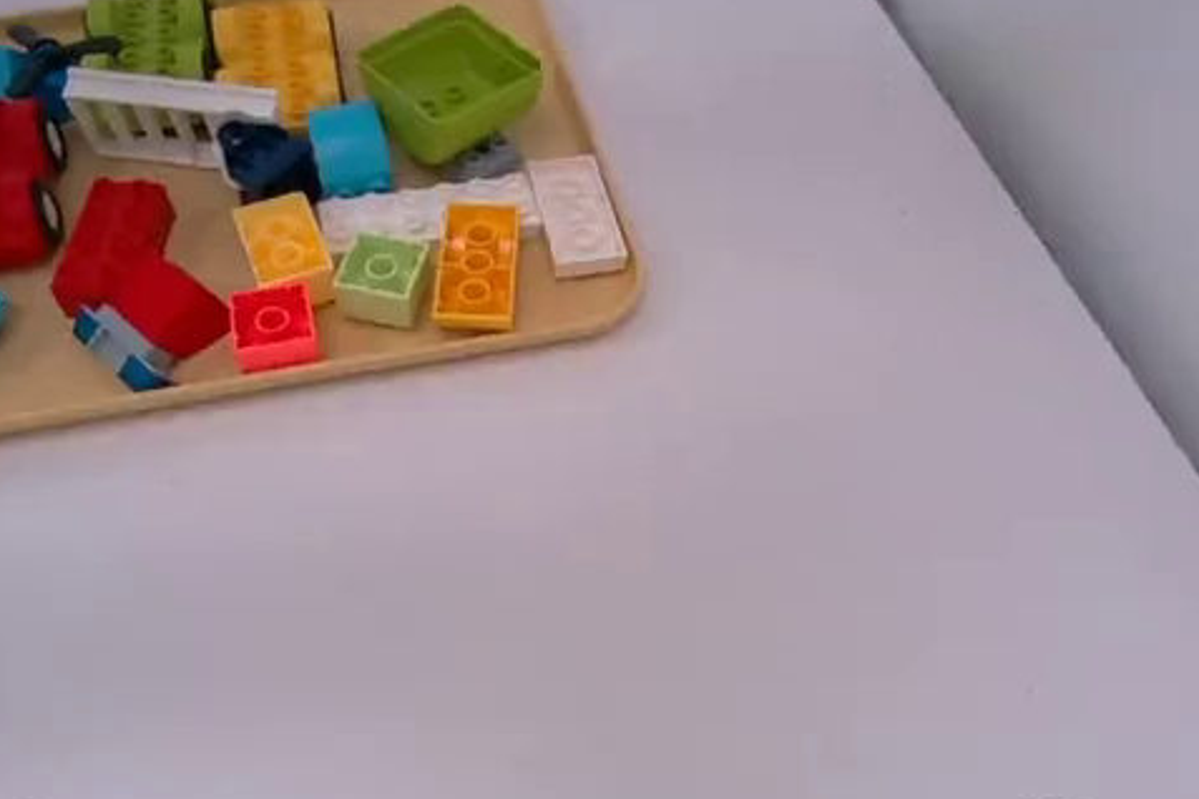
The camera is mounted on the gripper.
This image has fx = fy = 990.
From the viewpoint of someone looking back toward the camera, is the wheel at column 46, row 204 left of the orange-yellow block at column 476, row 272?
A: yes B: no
B
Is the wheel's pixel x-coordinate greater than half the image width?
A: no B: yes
A
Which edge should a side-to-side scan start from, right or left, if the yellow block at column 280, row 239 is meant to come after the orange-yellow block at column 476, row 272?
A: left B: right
B
